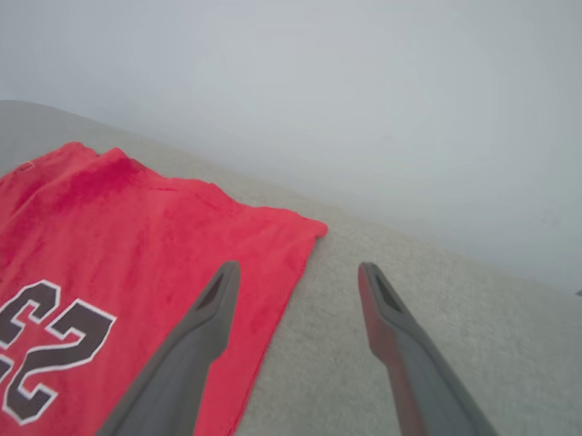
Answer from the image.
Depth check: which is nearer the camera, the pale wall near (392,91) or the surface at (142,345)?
surface at (142,345)

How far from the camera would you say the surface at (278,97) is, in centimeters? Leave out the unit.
38.9

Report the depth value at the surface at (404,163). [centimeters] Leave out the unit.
38.4

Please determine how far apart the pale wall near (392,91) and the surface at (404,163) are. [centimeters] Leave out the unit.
9.6

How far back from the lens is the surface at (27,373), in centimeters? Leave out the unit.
19.6

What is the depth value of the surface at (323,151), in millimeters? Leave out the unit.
424

